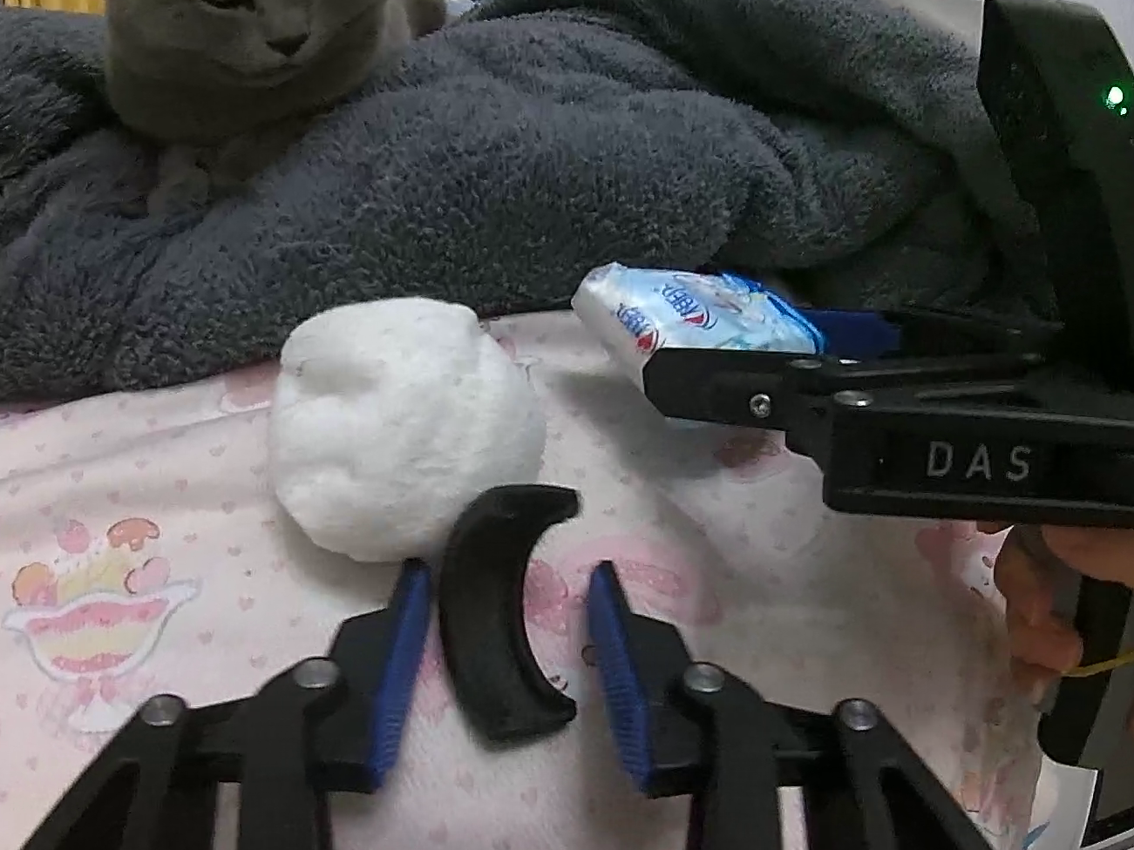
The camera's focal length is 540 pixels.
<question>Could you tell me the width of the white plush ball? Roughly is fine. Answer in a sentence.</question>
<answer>A grasp on the white plush ball requires a jaw opening of about 0.06 metres.</answer>
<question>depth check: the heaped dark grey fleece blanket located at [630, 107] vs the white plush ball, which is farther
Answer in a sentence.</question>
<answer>Of the heaped dark grey fleece blanket and the white plush ball, the one sitting further away is the heaped dark grey fleece blanket.</answer>
